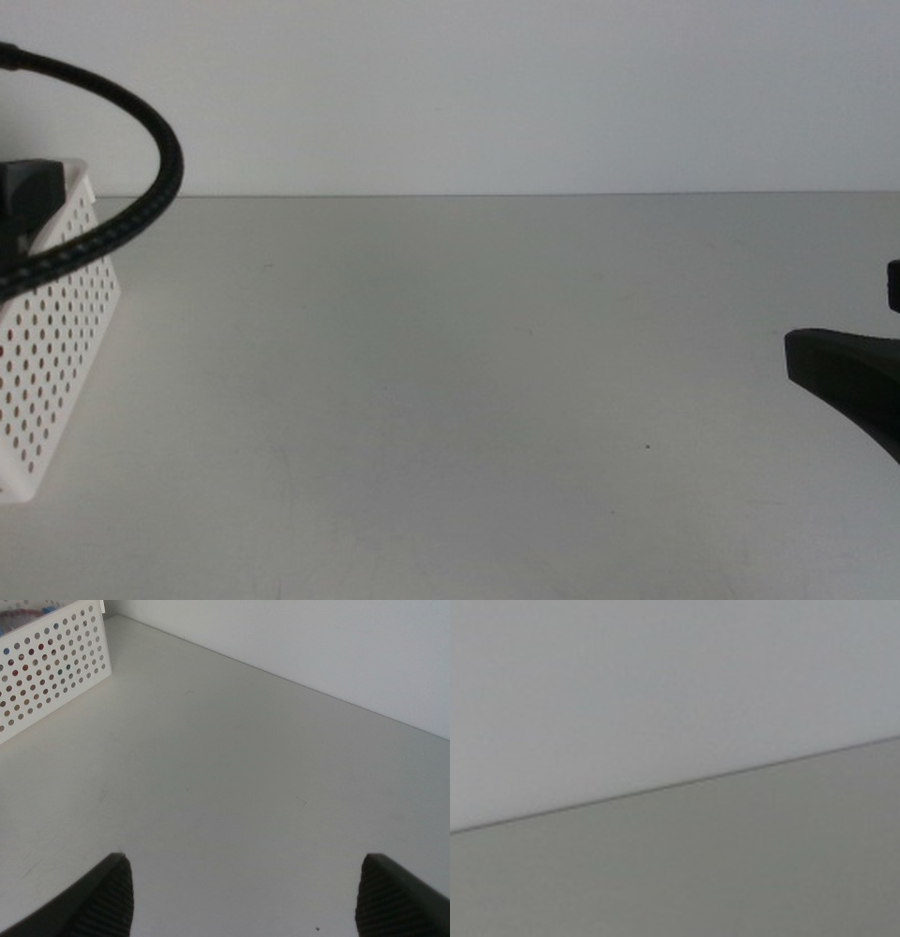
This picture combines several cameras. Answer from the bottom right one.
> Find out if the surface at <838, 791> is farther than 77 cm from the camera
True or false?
False
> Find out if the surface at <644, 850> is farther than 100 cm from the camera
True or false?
False
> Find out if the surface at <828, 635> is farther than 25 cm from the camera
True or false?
True
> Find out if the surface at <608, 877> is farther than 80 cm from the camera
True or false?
False
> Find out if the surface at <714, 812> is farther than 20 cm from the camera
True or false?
True
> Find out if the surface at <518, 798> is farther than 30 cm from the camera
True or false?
True
